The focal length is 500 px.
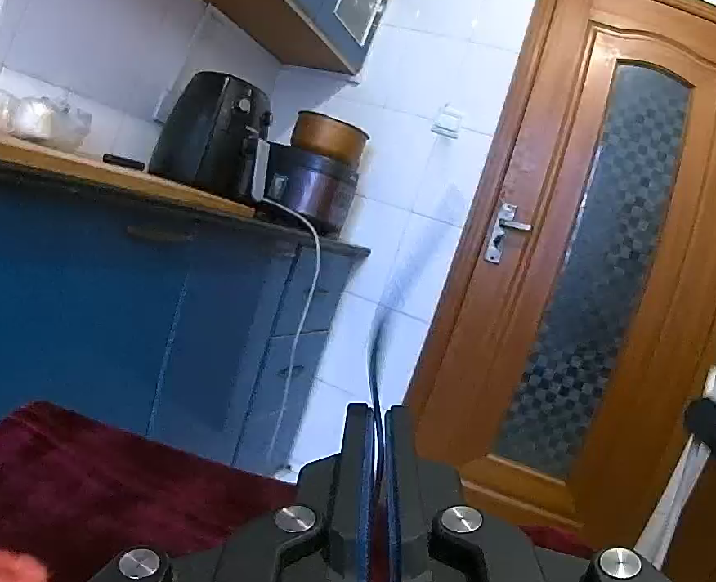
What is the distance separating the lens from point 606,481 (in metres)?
1.303

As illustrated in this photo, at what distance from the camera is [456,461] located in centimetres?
145.8

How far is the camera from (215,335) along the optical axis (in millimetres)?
984

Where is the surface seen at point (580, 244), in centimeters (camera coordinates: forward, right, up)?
(134.8, 63.8, 13.3)

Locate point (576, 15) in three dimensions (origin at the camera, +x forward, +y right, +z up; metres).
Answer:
(1.330, 0.690, 0.886)

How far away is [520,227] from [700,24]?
95.9 centimetres

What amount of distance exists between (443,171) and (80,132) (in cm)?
102.2

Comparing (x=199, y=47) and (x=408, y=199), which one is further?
(x=408, y=199)

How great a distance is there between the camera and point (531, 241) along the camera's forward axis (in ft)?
4.560

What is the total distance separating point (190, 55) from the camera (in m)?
1.256

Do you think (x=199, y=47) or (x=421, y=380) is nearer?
(x=199, y=47)

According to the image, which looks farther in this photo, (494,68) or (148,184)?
(494,68)

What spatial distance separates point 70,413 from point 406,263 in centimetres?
121.1

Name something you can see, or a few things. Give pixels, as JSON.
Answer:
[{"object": "thin dark utensil", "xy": [377, 357]}]

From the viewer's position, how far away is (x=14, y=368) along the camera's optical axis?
543 mm

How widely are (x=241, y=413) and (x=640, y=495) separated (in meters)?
1.177

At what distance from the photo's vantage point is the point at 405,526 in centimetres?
7.8

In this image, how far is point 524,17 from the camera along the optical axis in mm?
1389
